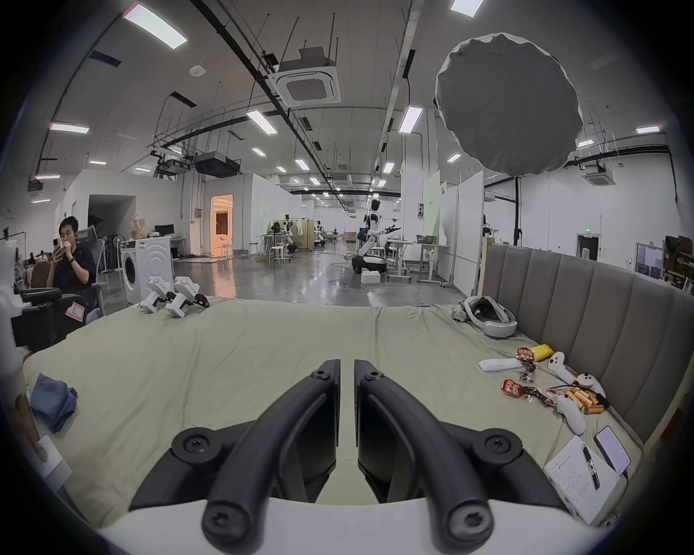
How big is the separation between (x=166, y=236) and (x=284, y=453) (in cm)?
311.3

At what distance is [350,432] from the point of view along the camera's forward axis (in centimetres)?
31.7

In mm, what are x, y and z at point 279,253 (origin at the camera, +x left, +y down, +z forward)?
(2008, -734, 5931)

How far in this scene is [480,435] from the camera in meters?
0.049

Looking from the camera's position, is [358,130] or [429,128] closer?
[429,128]

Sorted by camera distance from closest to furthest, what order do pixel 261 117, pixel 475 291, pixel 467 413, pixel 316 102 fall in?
pixel 467 413 → pixel 475 291 → pixel 316 102 → pixel 261 117

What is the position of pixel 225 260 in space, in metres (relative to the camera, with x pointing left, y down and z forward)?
(3.880, -0.551, 5.828)

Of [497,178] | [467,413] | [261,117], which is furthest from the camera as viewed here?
[497,178]

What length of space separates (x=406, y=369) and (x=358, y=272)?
12.581 ft

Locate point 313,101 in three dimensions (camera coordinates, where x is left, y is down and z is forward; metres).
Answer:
(0.601, -3.201, 2.808)

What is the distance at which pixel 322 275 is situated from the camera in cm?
427.7

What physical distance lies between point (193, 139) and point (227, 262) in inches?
190.82

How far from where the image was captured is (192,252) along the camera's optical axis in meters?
6.061

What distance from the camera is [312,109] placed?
516.0 cm

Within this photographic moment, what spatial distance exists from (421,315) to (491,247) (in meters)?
0.529

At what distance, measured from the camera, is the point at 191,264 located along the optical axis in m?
5.110

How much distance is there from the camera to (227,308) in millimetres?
889

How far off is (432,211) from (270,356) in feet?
13.532

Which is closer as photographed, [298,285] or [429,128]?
[298,285]

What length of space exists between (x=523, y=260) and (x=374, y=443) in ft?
3.114

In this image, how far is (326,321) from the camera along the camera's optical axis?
83.0 cm

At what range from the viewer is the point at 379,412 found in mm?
64

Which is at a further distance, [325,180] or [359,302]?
[325,180]
